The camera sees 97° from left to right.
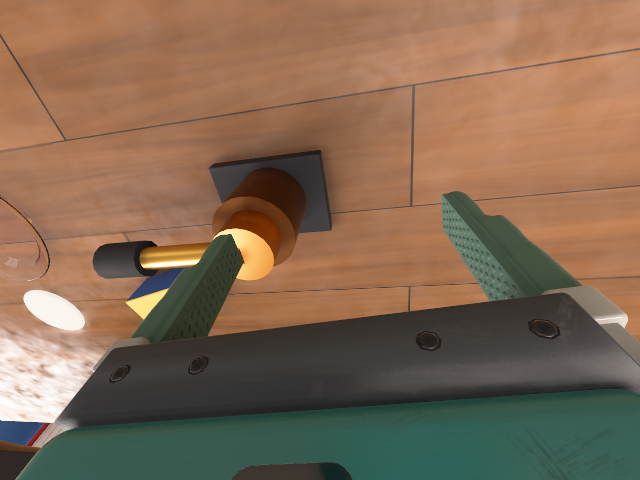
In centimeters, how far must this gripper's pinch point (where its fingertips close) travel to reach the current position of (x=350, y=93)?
16.9

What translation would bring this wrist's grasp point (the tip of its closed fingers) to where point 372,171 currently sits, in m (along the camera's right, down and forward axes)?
(0.048, -0.067, 0.145)

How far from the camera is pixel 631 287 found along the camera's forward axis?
0.34 meters

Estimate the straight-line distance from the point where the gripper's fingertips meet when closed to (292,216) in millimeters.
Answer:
104

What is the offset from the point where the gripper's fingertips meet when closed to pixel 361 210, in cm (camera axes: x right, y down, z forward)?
(4.0, -2.9, 17.2)

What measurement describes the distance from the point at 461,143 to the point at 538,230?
0.464 ft

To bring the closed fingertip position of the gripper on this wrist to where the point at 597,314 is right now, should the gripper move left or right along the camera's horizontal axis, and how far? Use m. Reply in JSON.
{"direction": "right", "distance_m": 0.056}

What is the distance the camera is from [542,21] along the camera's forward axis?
219mm

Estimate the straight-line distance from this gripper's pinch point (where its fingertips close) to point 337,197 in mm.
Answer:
172

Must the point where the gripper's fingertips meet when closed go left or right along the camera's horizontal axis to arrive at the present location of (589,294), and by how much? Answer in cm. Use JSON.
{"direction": "right", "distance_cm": 5.9}

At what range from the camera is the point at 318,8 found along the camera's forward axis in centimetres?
22.8

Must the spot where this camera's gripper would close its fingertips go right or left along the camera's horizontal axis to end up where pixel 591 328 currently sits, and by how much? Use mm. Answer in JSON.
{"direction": "right", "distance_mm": 41}

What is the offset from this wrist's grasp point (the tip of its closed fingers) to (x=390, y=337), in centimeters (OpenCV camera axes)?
(0.7, 2.5, -9.4)

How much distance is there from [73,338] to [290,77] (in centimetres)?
61.5

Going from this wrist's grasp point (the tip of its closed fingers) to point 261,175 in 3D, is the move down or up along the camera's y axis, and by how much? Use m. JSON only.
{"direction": "up", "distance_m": 0.057}

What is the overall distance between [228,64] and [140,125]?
0.12 m

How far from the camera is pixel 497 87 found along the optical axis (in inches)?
9.65

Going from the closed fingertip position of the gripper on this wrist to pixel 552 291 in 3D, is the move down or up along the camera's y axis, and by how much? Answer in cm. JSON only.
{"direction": "down", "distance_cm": 1.8}

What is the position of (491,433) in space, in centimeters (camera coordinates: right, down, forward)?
(2.4, 2.7, 4.0)

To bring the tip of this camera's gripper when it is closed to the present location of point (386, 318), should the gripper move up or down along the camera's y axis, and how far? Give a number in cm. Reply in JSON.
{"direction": "down", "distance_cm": 2.2}
